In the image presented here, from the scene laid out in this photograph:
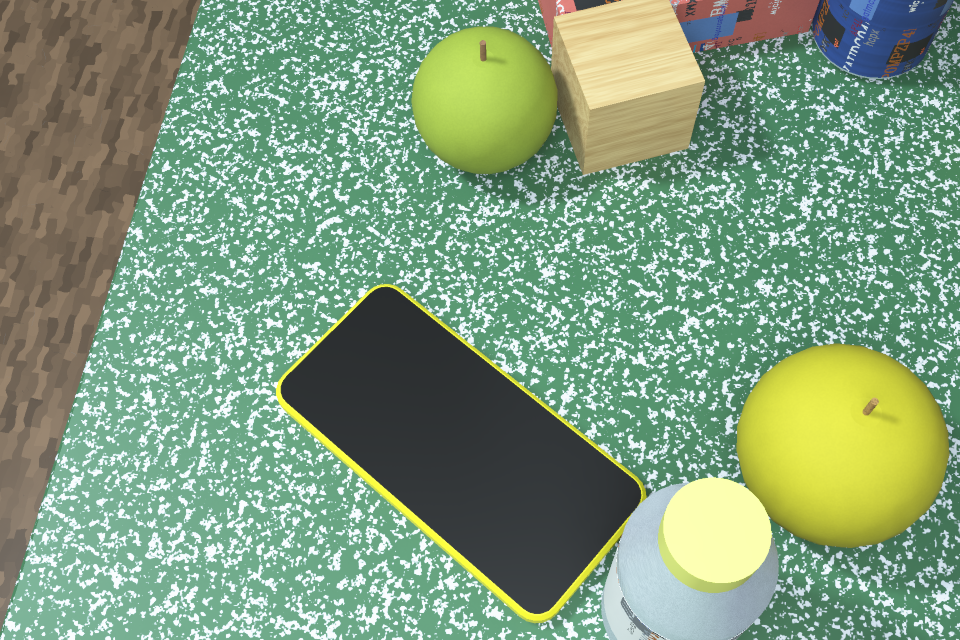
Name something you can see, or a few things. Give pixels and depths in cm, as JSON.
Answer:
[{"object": "block", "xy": [625, 82], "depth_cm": 46.5}, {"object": "phone", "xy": [462, 451], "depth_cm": 44.3}]

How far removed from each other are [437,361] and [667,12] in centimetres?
17.4

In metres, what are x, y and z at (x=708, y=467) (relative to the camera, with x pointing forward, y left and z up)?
(0.447, -0.088, -0.057)

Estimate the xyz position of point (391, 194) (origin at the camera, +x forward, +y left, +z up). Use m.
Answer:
(0.502, 0.039, 0.055)

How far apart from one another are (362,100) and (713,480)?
0.27 m

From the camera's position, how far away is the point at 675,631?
1.127 feet

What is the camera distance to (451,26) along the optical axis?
540 mm

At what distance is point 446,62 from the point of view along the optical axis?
46.5cm

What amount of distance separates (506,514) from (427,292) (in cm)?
10.3

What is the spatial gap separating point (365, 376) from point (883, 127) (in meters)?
0.25

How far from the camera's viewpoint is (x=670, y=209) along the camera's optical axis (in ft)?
1.63

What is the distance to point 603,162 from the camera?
0.50 metres

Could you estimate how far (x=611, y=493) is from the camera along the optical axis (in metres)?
0.43

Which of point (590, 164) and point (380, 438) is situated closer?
point (380, 438)

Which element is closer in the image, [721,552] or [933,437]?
[721,552]

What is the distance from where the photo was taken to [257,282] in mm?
485

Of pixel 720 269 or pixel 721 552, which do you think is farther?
pixel 720 269

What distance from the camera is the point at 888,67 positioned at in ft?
1.67
